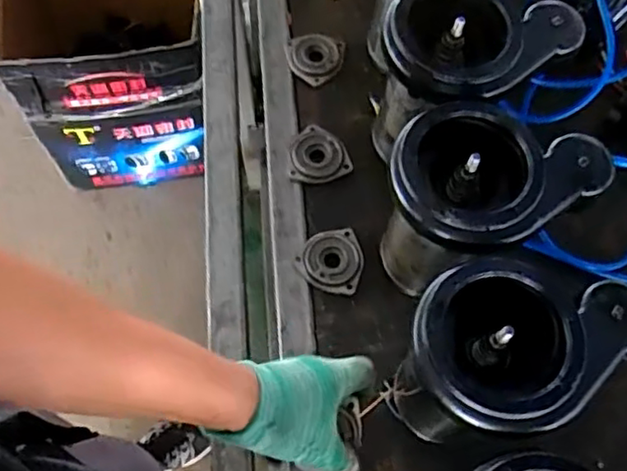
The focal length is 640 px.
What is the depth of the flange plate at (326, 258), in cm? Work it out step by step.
Edges: (296, 261), (364, 261)
Actual size ≈ 6.8 cm
Apparent size = 364 - 296 = 68 px
Depth = focal length × actual size / apparent size = 640 × 6.8 / 68 = 64.0 cm
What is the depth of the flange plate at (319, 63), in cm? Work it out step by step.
Edges: (285, 51), (345, 51)
Actual size ≈ 6.9 cm
Apparent size = 345 - 285 = 60 px
Depth = focal length × actual size / apparent size = 640 × 6.9 / 60 = 73.6 cm
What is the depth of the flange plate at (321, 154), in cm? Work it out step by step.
Edges: (289, 162), (352, 162)
Actual size ≈ 6.8 cm
Apparent size = 352 - 289 = 63 px
Depth = focal length × actual size / apparent size = 640 × 6.8 / 63 = 69.1 cm
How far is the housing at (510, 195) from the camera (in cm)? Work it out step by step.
Edges: (381, 260), (604, 145)
Actual size ≈ 22.4 cm
Apparent size = √((604 - 381)² + (260 - 145)²) = 251 px
Depth = focal length × actual size / apparent size = 640 × 22.4 / 251 = 57.1 cm
